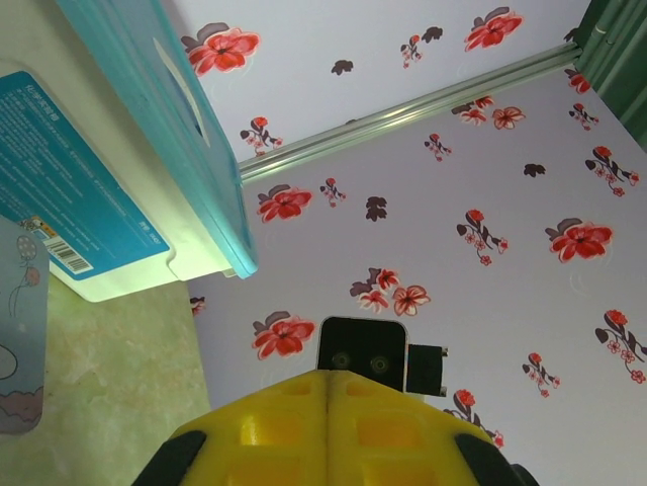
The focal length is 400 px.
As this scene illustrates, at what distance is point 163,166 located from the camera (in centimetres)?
31.0

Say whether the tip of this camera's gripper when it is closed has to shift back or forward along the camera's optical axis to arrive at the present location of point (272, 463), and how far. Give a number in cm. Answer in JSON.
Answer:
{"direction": "back", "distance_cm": 3.8}

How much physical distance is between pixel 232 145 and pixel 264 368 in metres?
0.439

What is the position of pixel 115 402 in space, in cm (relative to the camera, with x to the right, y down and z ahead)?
(-21.5, 16.5, 40.7)

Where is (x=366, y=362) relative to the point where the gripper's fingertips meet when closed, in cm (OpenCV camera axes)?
(1.9, 2.7, 9.1)

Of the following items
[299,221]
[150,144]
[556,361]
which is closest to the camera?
[150,144]

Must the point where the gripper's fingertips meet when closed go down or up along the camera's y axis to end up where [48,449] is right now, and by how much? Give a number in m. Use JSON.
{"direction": "down", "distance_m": 0.131}

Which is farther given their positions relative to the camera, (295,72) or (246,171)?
(246,171)

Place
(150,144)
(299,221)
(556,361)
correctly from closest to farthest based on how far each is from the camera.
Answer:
(150,144)
(556,361)
(299,221)

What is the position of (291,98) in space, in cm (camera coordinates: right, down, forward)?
(-6.1, -27.3, 75.3)

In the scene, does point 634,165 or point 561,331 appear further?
point 634,165

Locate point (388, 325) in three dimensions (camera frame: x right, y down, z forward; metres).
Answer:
(0.031, 0.040, 0.191)

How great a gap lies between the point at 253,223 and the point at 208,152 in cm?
42.9

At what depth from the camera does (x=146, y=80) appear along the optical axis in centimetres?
26.6

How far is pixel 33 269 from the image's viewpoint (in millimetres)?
253

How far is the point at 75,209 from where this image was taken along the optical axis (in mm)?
328

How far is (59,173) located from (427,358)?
0.983 feet

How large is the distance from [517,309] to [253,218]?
0.539 metres

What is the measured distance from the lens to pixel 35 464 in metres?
0.293

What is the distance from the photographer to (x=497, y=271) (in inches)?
28.94

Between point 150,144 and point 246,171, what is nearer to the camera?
point 150,144

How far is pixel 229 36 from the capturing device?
606 millimetres

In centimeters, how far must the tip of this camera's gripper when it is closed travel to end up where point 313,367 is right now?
64.3

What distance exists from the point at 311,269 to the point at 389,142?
0.332 metres

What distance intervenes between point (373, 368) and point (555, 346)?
62.7 centimetres

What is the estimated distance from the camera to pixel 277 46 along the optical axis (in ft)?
2.128

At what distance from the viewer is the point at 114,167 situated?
30.9 cm
